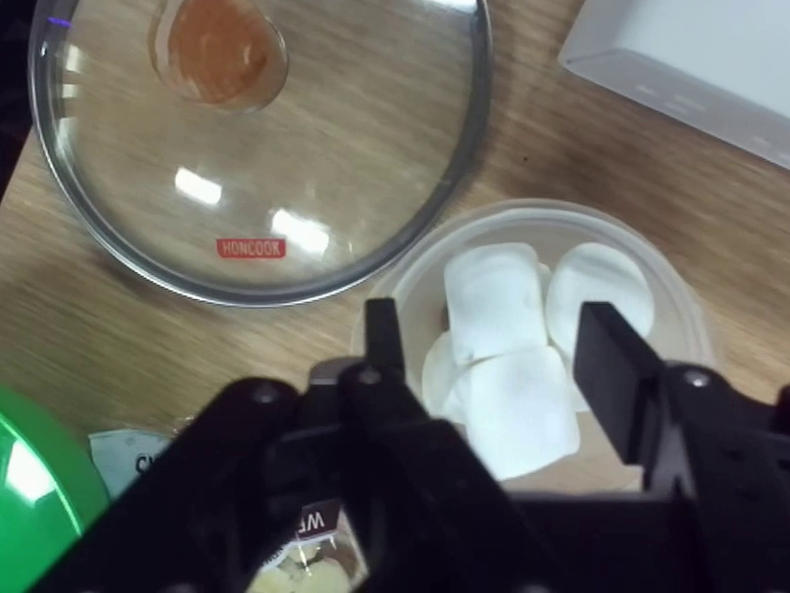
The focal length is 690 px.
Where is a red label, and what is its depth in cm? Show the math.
Position in the image: (234, 248)
Edges: (217, 248), (285, 248)
Apparent size = 285 - 217 = 68 px
Real size ≈ 2.5 cm
Depth = focal length * real size / apparent size = 690 * 2.5 / 68 = 25.4 cm
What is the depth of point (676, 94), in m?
0.21
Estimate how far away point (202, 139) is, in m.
0.26
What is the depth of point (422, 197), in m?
0.25
